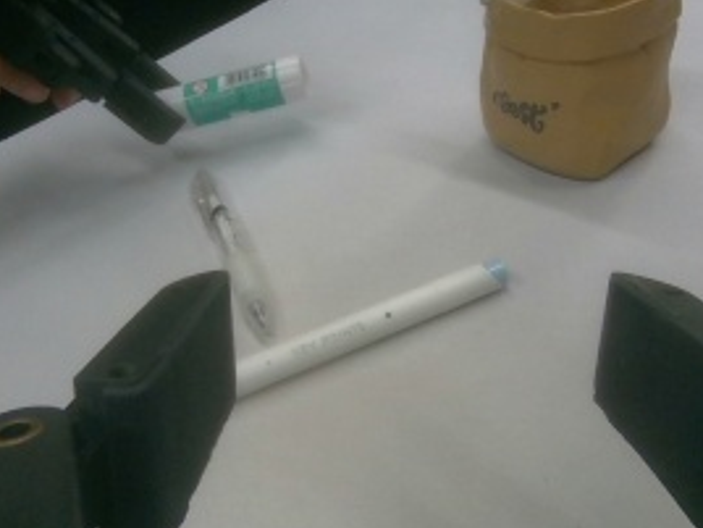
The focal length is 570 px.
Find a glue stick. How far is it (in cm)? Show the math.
Location: (258, 88)
Endpoints: (175, 109), (304, 76)
Size in pixels = √((304 − 175)² + (109 − 76)²) = 133 px
Actual size ≈ 8.0 cm
Distance from the camera = focal length × actual size / size in pixels = 570 × 8.0 / 133 = 34.3 cm
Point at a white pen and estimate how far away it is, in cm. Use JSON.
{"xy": [478, 279], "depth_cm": 21.7}
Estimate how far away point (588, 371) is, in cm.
18.9
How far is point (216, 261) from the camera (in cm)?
28.0
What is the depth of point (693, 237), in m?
0.221
